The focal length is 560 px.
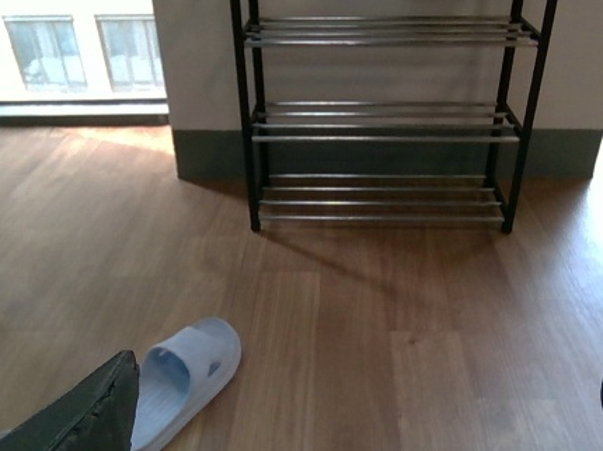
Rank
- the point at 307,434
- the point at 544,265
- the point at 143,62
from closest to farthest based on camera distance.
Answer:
the point at 307,434 < the point at 544,265 < the point at 143,62

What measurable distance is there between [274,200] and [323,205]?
0.339 ft

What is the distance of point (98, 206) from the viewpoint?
1226 millimetres

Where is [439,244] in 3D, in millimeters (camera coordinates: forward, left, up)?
(1049, -262, -36)

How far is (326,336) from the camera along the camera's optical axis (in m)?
0.843

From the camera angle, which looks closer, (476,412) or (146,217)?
(476,412)

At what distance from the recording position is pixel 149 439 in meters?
0.661

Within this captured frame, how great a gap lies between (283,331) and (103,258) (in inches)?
15.95

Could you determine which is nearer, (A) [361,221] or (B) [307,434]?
(B) [307,434]

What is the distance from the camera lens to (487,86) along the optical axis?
117.0cm

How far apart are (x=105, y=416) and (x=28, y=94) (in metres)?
1.832

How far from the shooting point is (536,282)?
937 millimetres

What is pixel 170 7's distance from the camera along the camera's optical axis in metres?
1.136

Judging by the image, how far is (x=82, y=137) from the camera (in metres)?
1.575

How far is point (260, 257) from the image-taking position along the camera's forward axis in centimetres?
103.2

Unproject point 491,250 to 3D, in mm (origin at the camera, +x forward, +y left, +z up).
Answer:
(1025, -355, -46)

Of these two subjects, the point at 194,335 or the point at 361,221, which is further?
the point at 361,221

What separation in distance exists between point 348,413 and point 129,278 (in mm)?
480

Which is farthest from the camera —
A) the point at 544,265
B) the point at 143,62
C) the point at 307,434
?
the point at 143,62

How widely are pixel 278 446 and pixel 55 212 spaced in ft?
2.585

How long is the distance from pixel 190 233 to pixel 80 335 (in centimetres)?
31.6

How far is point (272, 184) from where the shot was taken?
1265mm

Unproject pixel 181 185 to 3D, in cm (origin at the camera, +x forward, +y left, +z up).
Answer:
(129.7, 27.3, 9.1)
